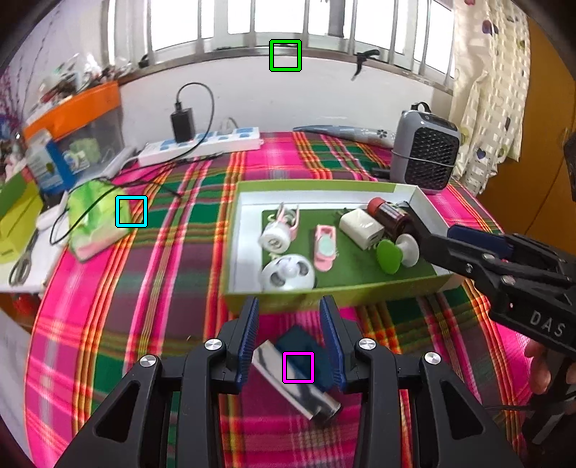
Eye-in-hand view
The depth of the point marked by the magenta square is 0.14 metres.
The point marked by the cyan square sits 0.26 metres from the camera.
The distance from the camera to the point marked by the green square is 0.43 metres.
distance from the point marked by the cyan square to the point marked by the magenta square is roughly 0.30 metres
